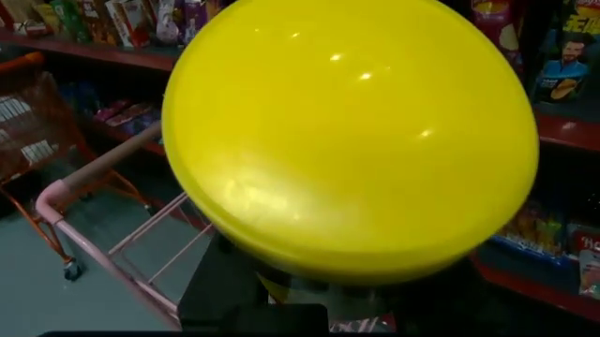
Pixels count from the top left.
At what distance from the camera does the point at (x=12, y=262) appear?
1.439 metres
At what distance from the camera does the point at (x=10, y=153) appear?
1.232 metres
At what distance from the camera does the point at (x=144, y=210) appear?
1.558 metres
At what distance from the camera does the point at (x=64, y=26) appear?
1.153 metres
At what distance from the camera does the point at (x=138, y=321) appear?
1.184 metres
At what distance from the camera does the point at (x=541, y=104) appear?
0.523 metres
